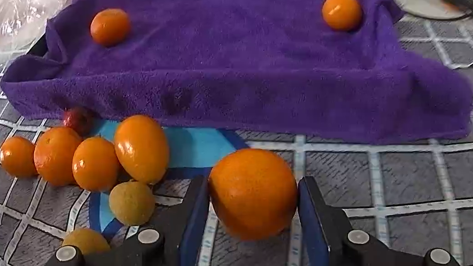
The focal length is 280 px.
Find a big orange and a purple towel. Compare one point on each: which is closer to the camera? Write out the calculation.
Big orange: at (253, 190), depth: about 9.9 cm
Purple towel: at (228, 44), depth: about 22.3 cm
Compare the depths: 9.9 < 22.3
Answer: big orange
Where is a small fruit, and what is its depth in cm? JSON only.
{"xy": [132, 202], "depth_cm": 12.6}
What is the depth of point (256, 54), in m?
0.21
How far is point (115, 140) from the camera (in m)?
0.14
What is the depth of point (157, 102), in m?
0.16
